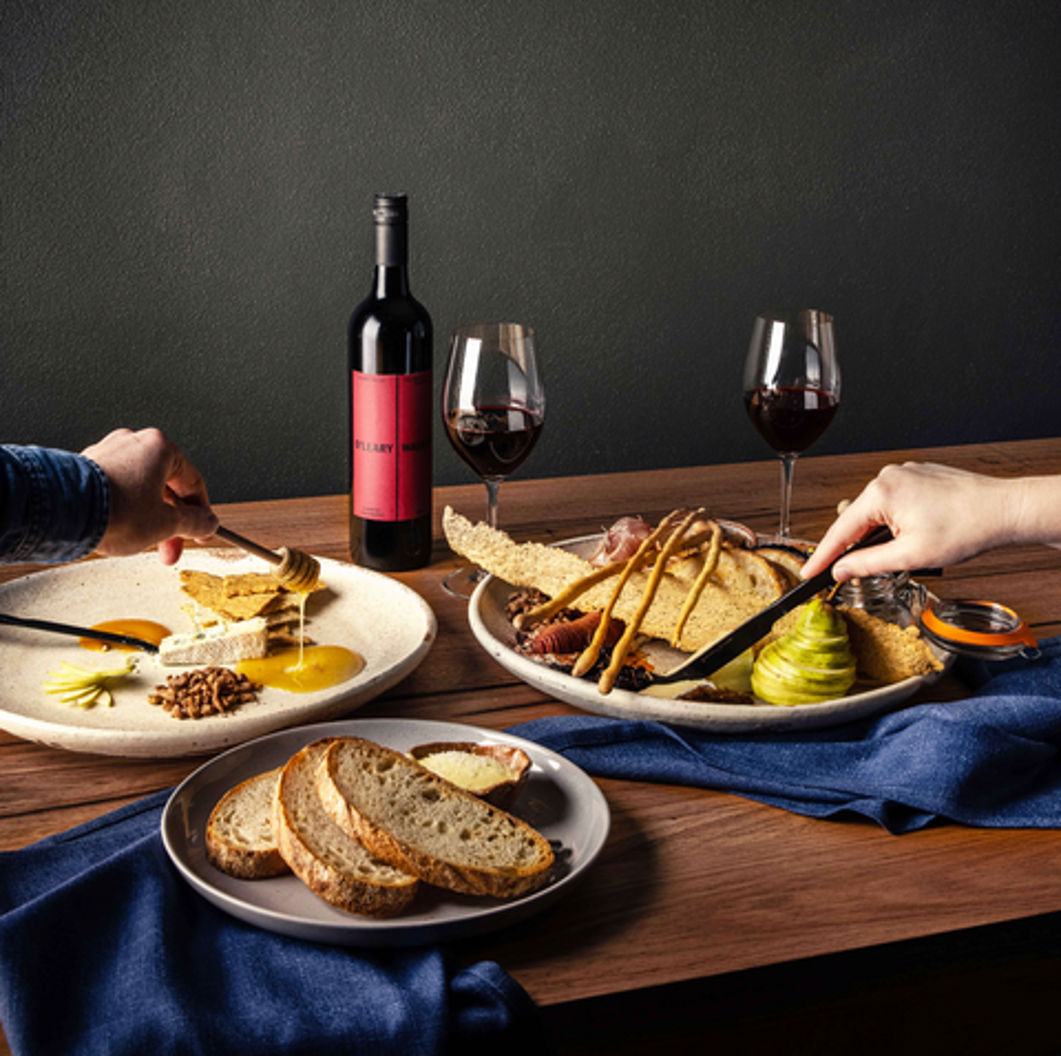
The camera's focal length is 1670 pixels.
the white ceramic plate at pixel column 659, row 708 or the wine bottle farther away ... the wine bottle
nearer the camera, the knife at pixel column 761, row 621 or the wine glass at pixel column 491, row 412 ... the knife
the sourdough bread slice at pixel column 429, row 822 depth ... 37.7 in
